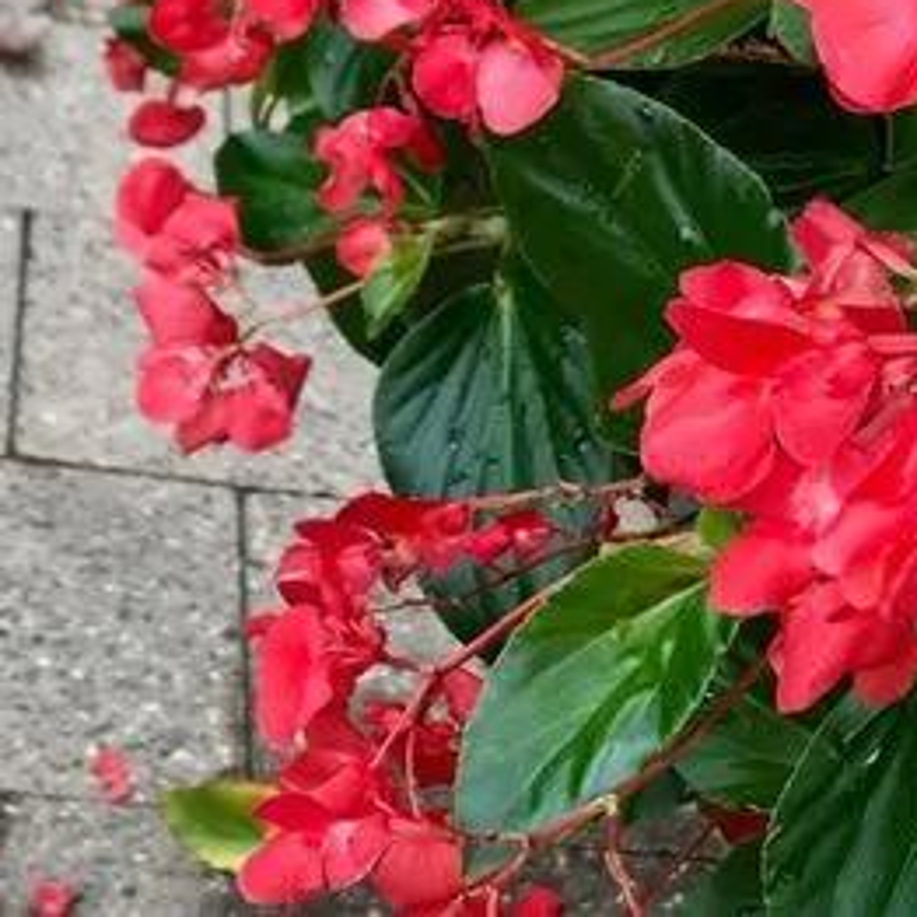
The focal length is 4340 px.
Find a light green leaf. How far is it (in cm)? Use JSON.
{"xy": [589, 687], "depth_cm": 101.1}
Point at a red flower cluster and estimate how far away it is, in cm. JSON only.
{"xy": [873, 484], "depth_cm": 86.4}
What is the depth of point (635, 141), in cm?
109.8
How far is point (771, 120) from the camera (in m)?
1.186
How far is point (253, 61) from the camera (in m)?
1.412
